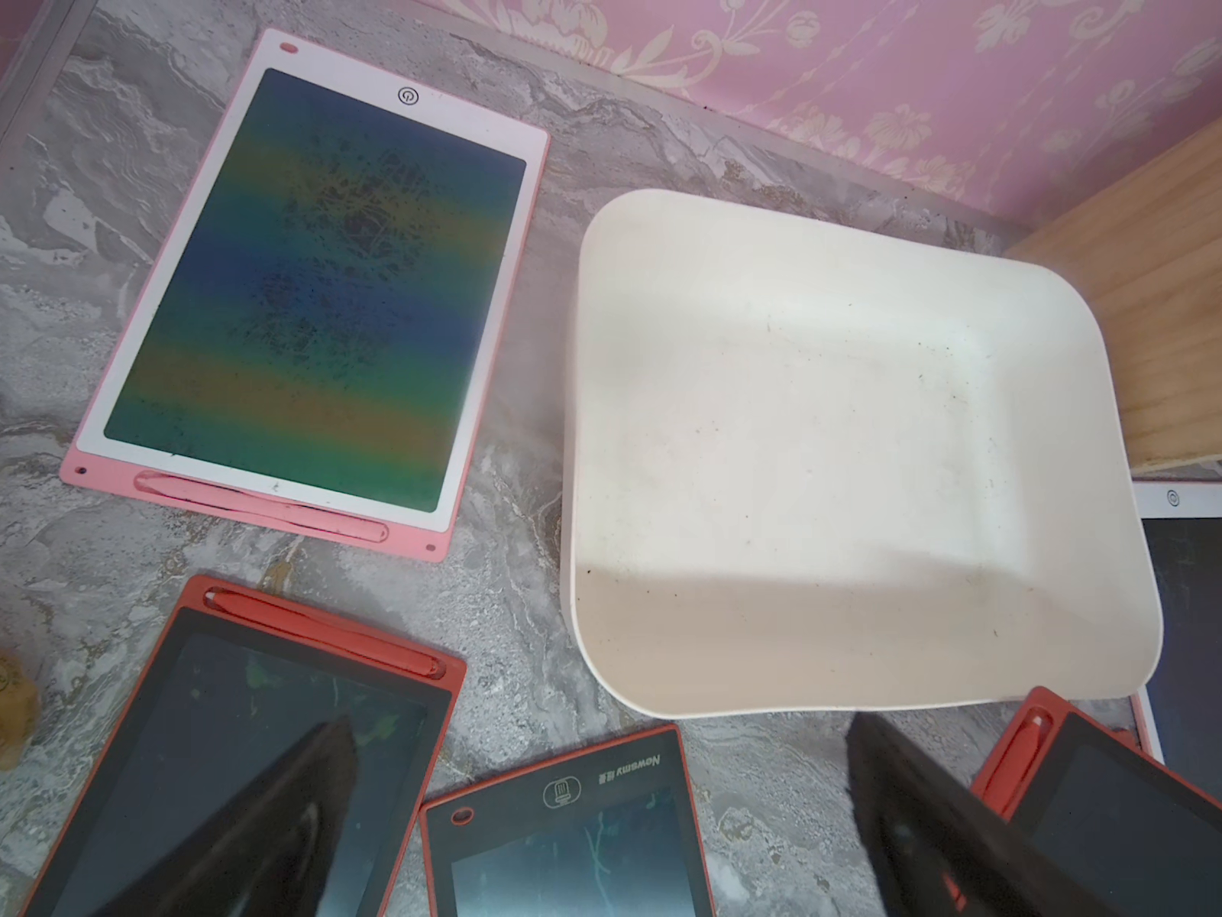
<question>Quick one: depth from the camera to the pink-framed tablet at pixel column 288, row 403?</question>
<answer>28.4 centimetres</answer>
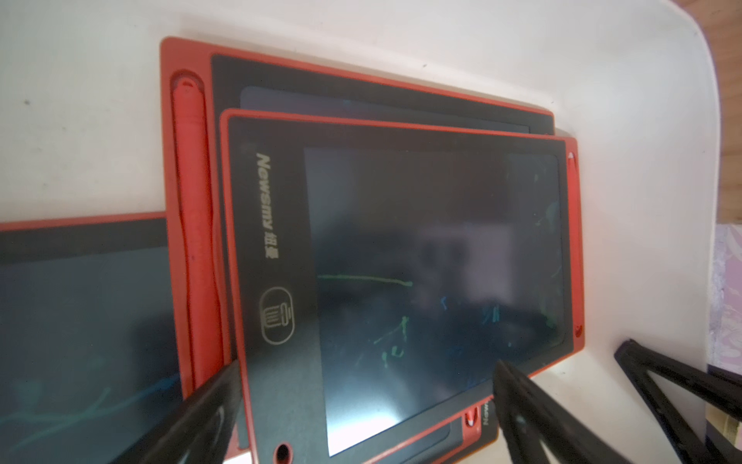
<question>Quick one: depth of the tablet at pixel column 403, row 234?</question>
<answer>12.8 centimetres</answer>
